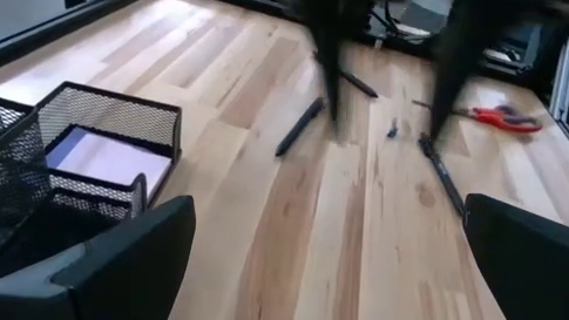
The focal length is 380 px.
From where the camera stands, is the surface at column 137, row 171 or the surface at column 395, row 177 closer?
The surface at column 137, row 171 is closer to the camera.
Let me know the depth of the surface at column 285, row 269. A rough figure will do.
29 cm from the camera.
i need the depth for the surface at column 65, row 269
A rough figure will do.
About 6 cm.
Kindly provide the distance between the surface at column 214, row 199 and the surface at column 65, row 269. A rough figure will do.
It's about 27 cm.
Find the distance between the surface at column 231, row 163 and the camera. A rough figure will do.
I'd estimate 37 cm.
quick q: the surface at column 214, row 199 under 22 cm from the cam? Answer yes or no.
no
Depth to the surface at column 337, row 224, please. A rough figure will do.
The camera is 34 cm from the surface at column 337, row 224.
distance from the surface at column 285, row 269 to the surface at column 231, row 163? A rough figure will do.
13 cm or so.
